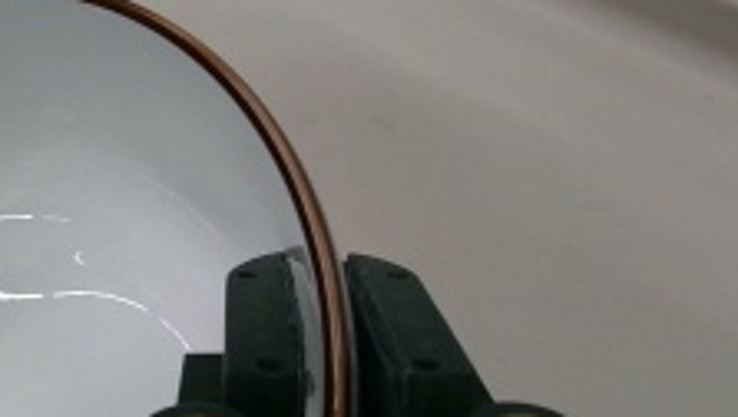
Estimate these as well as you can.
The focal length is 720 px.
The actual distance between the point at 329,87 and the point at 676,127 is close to 2.7 inches.
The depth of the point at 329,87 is 6.3 inches.
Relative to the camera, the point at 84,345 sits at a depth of 5.6 inches.
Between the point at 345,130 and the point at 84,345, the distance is 2.8 inches.
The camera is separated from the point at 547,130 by 5.8 inches.
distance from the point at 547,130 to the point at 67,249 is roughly 3.9 inches
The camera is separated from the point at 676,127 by 5.7 inches.
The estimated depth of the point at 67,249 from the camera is 5.6 inches.
